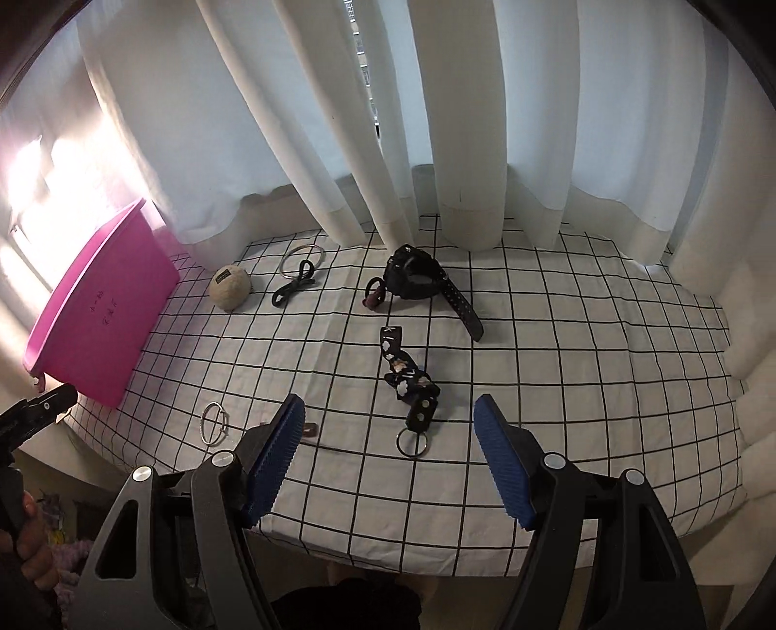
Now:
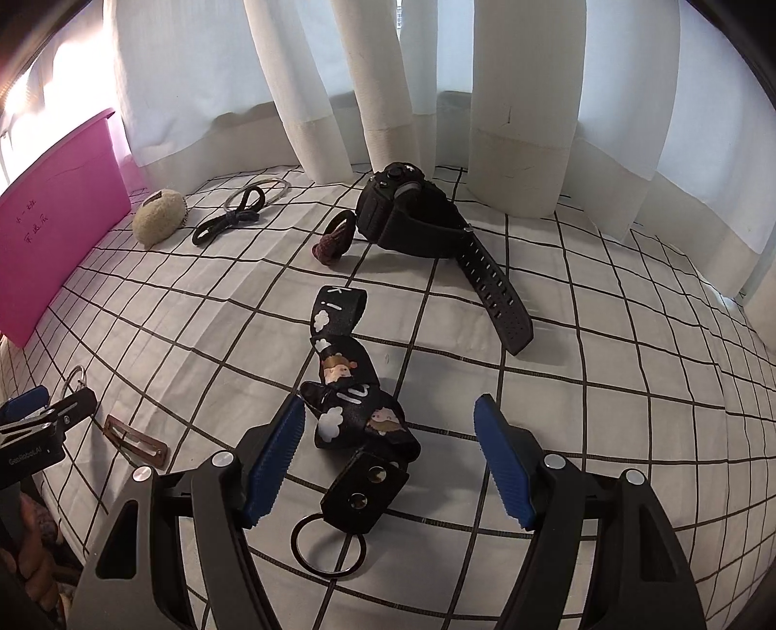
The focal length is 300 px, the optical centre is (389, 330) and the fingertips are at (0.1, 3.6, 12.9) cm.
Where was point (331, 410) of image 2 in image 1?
[401, 382]
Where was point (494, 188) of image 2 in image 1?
[459, 238]
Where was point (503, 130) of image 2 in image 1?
[458, 205]
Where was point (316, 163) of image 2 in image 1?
[341, 236]
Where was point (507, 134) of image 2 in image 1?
[461, 207]
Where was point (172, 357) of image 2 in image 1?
[299, 379]
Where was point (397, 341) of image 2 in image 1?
[420, 345]
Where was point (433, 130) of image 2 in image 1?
[414, 203]
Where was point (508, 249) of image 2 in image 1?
[471, 278]
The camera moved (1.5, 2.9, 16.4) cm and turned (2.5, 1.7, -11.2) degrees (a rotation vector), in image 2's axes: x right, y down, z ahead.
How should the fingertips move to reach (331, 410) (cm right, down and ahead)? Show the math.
Same point in image 1: (401, 382)
Lens distortion: small
Corrected for the turn = (401, 382) rotated by (-2.5, -1.7, 11.2) degrees = (381, 396)
Shift in x = 381 − 331 = 50 px
Pixels from centre = 381 − 389 = -8 px
Depth = (focal length × move right − pixels from centre × move ahead) / shift = (300 × 1.5 − (-8) × 16.4) / 50 = (450 − (-131.2)) / 50 = 581.2 / 50 = 11.6 cm
Right of the camera = (x − centre x) × depth / focal length = (331 − 389) × 11.6 / 300 = -2.2 cm
Down from the camera = (y − centre y) × depth / focal length = (410 − 330) × 11.6 / 300 = 3.1 cm
Offset = (right, down, depth) − fingertips = (-2.2, 3.1, 11.6) − (0.1, 3.6, 12.9) = (-2.3, -0.5, -1.3) cm
Between the fingers? maybe
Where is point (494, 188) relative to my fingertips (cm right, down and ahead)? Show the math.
Same point in image 1: (459, 238)
Lens distortion: too large to triangulate
Depth ≈ 21.3 cm
Right of the camera ≈ 8.5 cm
Down from the camera ≈ -11.6 cm
Offset = (right, down, depth) − fingertips = (8.5, -11.6, 21.3) − (0.1, 3.6, 12.9) = (8.4, -15.2, 8.4) cm
Between the fingers? no
